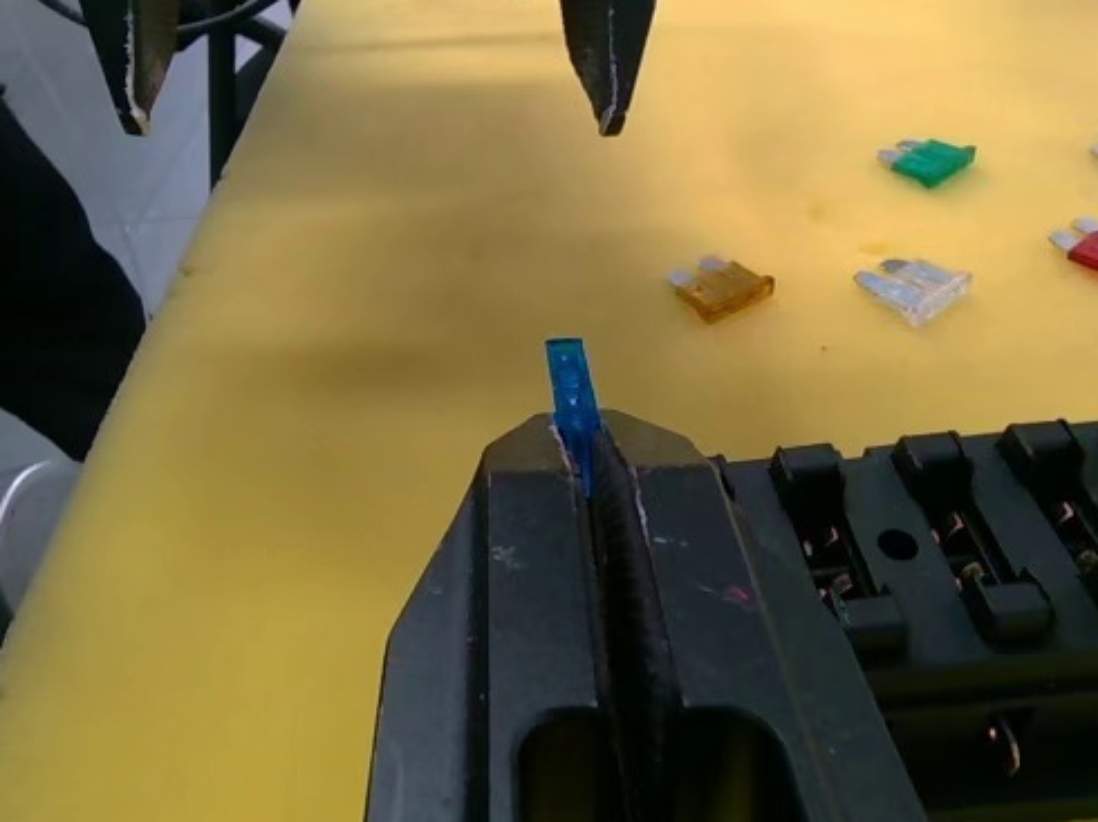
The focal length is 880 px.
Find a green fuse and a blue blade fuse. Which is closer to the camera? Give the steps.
Green fuse: at (926, 160), depth ≈ 22.8 cm
Blue blade fuse: at (577, 411), depth ≈ 10.0 cm
Depths: 10.0 < 22.8
Answer: blue blade fuse
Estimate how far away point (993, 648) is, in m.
0.101
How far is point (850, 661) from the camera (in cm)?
6.3
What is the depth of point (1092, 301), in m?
0.191
